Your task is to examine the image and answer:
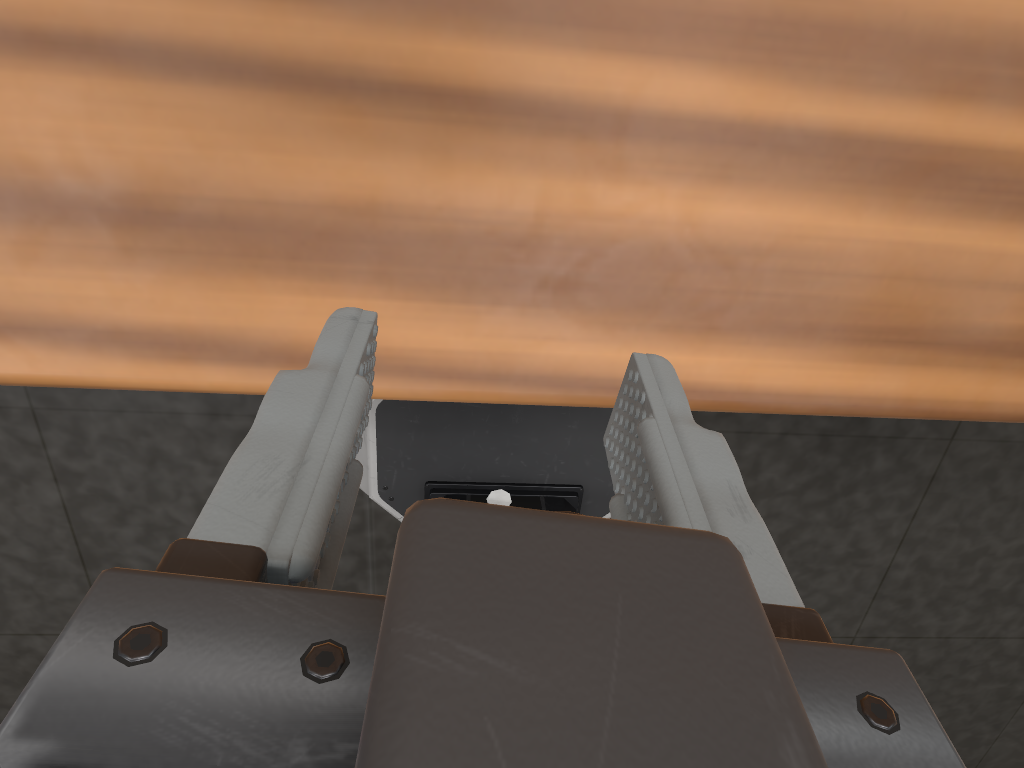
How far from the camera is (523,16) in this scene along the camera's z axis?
22.6 cm

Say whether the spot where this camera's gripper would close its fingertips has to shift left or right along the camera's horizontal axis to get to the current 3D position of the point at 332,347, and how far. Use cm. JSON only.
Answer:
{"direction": "left", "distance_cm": 3.3}

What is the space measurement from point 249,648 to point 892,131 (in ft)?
0.95

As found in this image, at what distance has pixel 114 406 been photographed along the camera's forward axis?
1162 millimetres

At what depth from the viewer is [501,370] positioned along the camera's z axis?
294 mm

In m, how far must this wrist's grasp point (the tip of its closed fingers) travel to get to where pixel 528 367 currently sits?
0.14

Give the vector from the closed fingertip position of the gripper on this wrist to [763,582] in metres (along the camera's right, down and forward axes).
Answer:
(0.042, 0.032, -0.061)

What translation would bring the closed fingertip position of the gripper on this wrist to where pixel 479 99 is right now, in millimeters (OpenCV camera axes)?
(-9, -106, 80)

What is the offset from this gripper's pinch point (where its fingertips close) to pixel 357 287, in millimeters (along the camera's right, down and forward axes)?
(-63, -40, 113)

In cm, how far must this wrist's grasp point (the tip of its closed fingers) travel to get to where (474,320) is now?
12.7

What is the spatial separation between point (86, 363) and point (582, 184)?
230 millimetres

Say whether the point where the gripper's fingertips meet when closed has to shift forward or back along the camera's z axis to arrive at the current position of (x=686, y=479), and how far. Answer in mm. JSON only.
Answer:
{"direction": "back", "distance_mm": 42}

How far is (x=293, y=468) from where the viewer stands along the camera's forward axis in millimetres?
99

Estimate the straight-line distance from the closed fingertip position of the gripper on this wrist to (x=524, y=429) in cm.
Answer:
78.8

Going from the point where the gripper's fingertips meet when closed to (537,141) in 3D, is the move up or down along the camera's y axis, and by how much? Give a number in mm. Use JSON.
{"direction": "up", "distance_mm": 94}

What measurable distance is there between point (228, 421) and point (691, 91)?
3.741 feet

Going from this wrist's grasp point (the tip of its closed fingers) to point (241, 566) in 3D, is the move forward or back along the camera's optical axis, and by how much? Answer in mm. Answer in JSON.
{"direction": "back", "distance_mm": 77}

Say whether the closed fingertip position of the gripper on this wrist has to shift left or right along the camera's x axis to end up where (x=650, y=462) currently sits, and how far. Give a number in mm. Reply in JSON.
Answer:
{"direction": "right", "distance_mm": 30}

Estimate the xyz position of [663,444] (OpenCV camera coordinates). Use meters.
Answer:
(0.030, 0.012, 0.124)

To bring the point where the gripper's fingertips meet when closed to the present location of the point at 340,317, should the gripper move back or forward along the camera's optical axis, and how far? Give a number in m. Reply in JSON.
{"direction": "back", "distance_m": 0.018}
